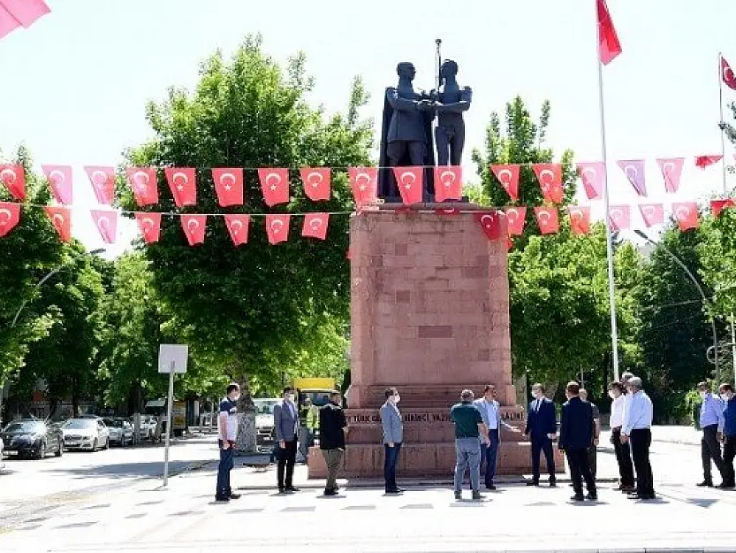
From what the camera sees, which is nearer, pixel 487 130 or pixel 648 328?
pixel 487 130

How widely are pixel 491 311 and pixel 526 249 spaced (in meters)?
21.0

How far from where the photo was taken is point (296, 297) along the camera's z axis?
1245 inches

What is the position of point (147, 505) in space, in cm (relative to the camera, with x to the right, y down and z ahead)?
(-355, 370, 1579)

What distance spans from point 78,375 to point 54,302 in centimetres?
733

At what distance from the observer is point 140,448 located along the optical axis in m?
49.6

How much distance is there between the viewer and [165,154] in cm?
3137

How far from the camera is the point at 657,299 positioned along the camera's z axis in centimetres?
6970

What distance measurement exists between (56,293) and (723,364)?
40046 mm

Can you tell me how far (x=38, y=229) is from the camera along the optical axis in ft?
102

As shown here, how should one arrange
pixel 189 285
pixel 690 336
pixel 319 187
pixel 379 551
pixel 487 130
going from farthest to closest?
pixel 690 336, pixel 487 130, pixel 189 285, pixel 319 187, pixel 379 551

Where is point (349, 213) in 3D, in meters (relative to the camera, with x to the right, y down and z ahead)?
(-0.58, -1.96, 30.34)

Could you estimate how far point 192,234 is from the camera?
988 inches

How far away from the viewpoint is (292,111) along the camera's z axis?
3244 cm

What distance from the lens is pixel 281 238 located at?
25315mm

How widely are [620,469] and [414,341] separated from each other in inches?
209

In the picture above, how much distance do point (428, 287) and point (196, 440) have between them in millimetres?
43430

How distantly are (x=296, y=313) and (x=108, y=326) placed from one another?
29133mm

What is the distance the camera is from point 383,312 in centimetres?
1958

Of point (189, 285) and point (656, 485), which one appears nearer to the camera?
point (656, 485)

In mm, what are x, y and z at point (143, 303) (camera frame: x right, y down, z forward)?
(-11647, 1376, 50724)

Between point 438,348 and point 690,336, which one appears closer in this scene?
point 438,348

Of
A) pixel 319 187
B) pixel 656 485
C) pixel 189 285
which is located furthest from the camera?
pixel 189 285
